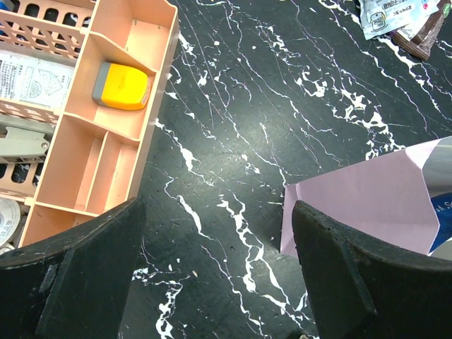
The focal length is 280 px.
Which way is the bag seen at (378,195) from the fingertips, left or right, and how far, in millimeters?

right by 95

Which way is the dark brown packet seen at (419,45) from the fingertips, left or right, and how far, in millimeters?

right by 266

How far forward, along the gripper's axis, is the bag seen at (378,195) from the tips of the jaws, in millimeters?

13

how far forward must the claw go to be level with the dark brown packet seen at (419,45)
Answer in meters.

0.286

